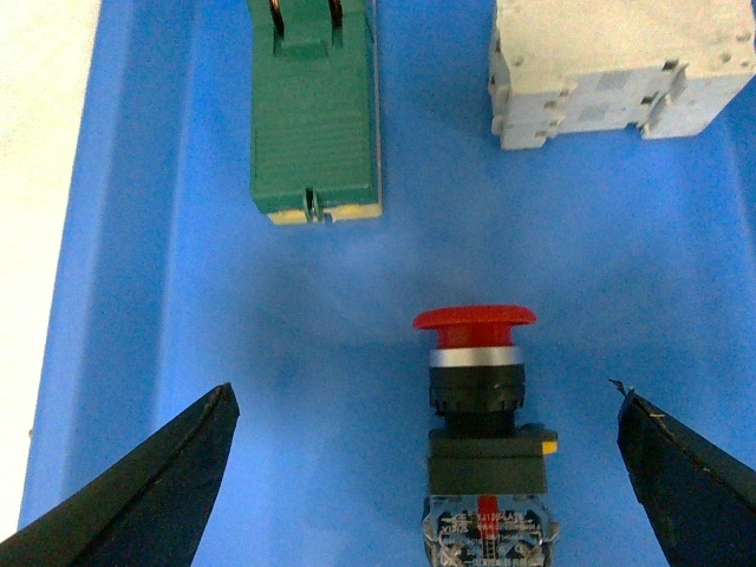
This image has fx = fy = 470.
Question: Is the straight-line separation between the white block @ (579, 65) and the gripper's fingertips at most 5 cm?
Answer: No

Question: To bring the blue tray @ (616, 233) to the green block @ (315, 168), is the motion to the right or to the left in the image?
Answer: left

Question: If you start at the white block @ (579, 65) and move toward the blue tray @ (616, 233) in the picture, do you go down or up?
Answer: down

Question: To put the green block @ (315, 168) at the white block @ (579, 65), which way in the frame must it move? Answer with up or down.
Answer: up

Question: Advancing 10 cm: do the gripper fingertips pass the blue tray @ (616, 233)?
Answer: Yes

